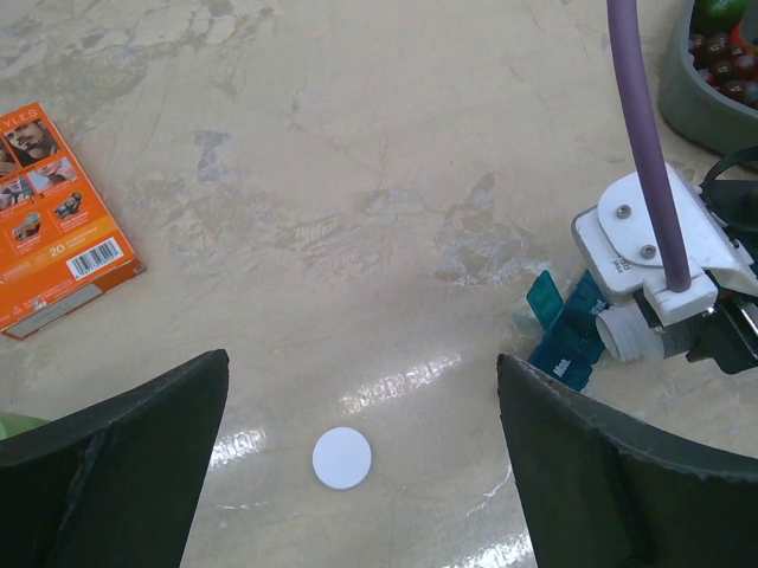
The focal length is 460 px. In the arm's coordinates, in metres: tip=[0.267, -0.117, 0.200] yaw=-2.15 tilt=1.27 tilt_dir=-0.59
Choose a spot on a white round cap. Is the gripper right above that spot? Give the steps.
White round cap: at (344, 450)
Where the gripper would land: (359, 434)
Error right in the picture ≈ -0.010 m
Error up in the picture ≈ -0.010 m
Picture right, in the arm's axes = (cos(yaw), sin(yaw)) = (cos(-2.15), sin(-2.15)) = (-0.547, -0.837)
Picture up, in the arm's axes = (-sin(yaw), cos(yaw)) = (0.837, -0.547)
Move = error right × picture right + error up × picture up = -0.010 × (-0.547, -0.837) + (-0.010) × (0.837, -0.547) = (-0.003, 0.014) m
New position = tip + move = (0.267, -0.117) + (-0.003, 0.014) = (0.264, -0.103) m
Length of the move = √((-0.003)² + 0.014²) = 0.014 m
Lined up (within 0.02 m)? 0.014 < 0.02, so yes
